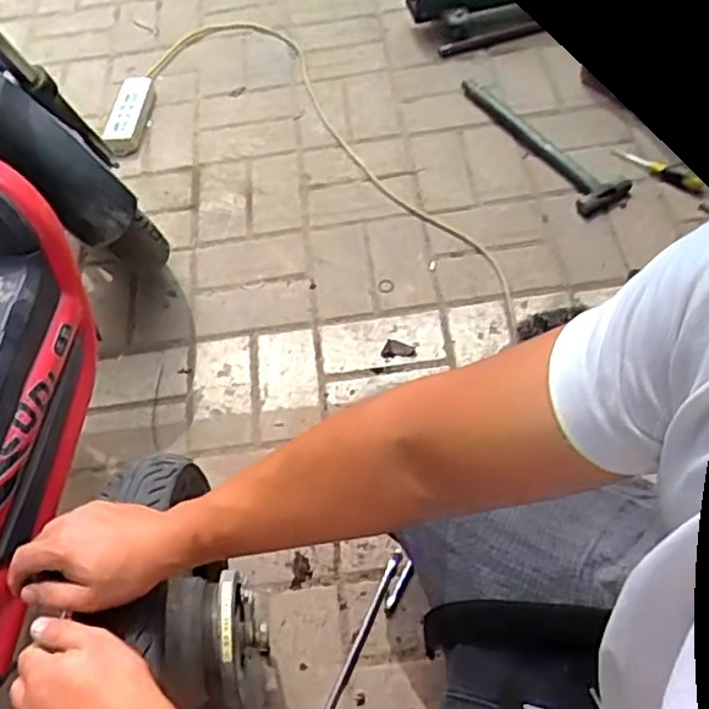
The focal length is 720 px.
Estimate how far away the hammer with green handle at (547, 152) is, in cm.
114.2
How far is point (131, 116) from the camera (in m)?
1.392
